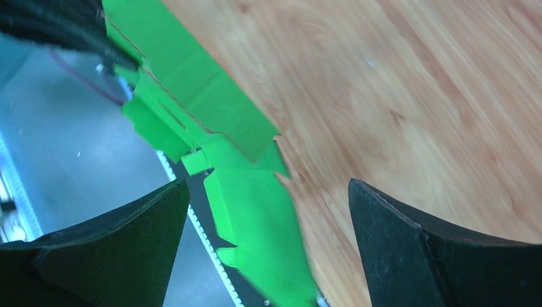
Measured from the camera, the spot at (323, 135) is 36.6 centimeters away.
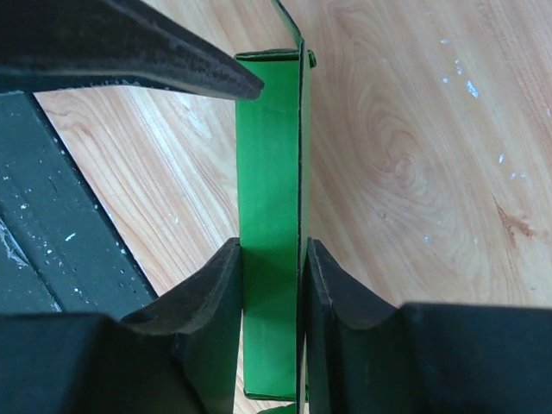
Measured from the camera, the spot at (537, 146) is 18.1 centimeters away.
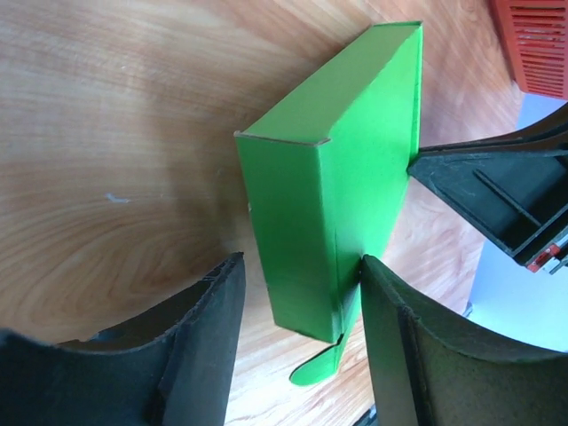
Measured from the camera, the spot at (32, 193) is 9.4 centimeters away.
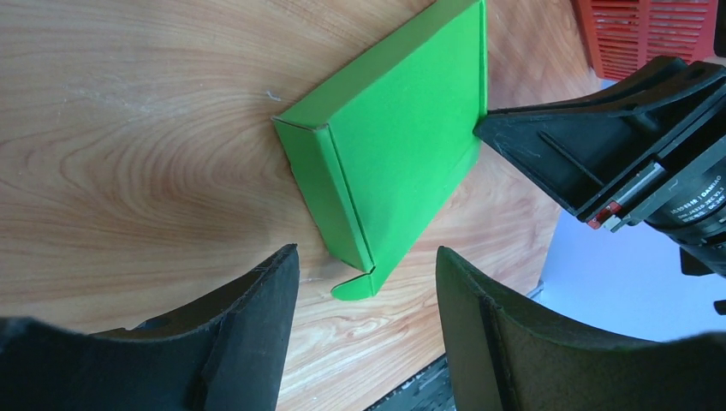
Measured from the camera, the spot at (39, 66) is 8.6 centimeters away.
